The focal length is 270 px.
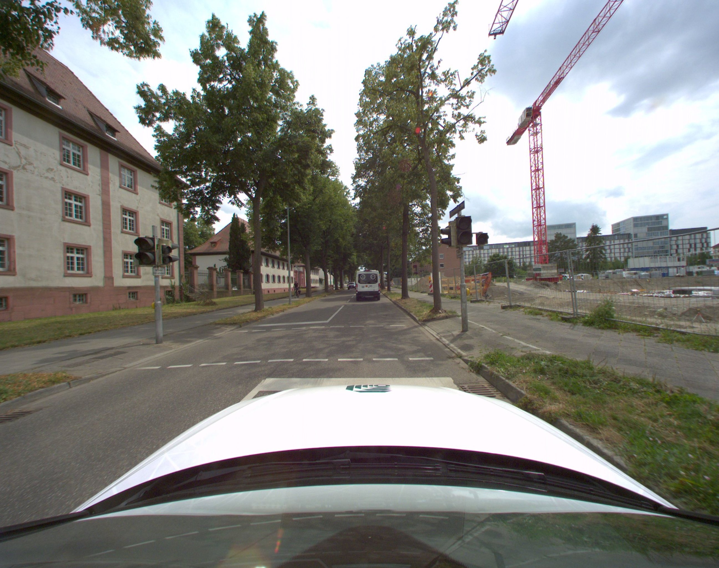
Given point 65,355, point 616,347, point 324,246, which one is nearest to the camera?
point 616,347

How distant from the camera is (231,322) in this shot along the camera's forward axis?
11153 millimetres

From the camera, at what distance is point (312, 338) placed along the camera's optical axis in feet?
24.8

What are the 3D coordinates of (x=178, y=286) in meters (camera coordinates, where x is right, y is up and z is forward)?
(-17.84, -0.39, 25.83)

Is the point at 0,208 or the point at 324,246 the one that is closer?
the point at 0,208

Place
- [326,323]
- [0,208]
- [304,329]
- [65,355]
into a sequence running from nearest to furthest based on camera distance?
[65,355] → [304,329] → [326,323] → [0,208]

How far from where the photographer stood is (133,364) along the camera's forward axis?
591 cm

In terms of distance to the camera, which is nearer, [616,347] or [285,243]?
[616,347]

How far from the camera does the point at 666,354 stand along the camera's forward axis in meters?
4.22

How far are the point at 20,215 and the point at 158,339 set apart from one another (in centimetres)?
1438

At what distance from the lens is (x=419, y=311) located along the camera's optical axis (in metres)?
11.4

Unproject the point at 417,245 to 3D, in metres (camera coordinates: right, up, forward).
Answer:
(3.67, 2.51, 18.47)

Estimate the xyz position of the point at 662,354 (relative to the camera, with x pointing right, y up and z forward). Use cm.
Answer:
(471, -112, 425)

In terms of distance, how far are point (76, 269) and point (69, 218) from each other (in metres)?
4.22

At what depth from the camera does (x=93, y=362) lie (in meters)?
5.73

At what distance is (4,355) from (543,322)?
13.6 metres

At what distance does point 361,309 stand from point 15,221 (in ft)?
60.9

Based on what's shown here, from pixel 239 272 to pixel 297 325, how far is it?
32.2 meters

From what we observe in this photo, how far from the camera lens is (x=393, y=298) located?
73.3 feet

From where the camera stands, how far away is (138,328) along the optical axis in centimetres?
1014

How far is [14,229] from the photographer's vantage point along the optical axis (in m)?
13.9

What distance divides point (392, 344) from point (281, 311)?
10.9m
